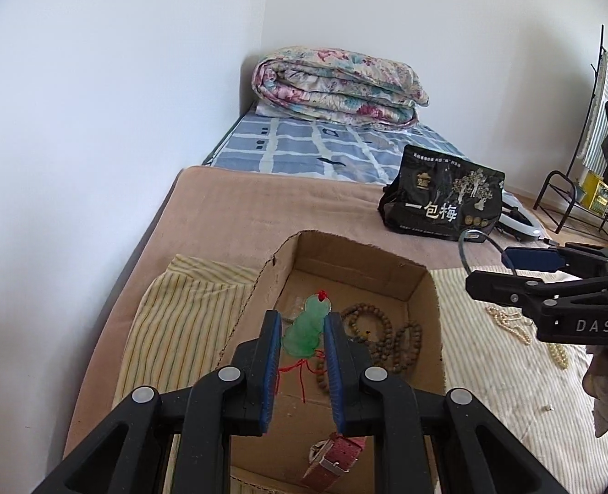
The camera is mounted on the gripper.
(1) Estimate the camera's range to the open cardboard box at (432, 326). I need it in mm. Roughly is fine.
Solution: 253 mm.
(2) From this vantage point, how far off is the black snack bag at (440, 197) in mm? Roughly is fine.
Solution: 447 mm.
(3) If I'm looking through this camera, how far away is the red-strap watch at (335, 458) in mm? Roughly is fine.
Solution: 144 mm.
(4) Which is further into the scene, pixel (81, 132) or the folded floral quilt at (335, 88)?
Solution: The folded floral quilt at (335, 88).
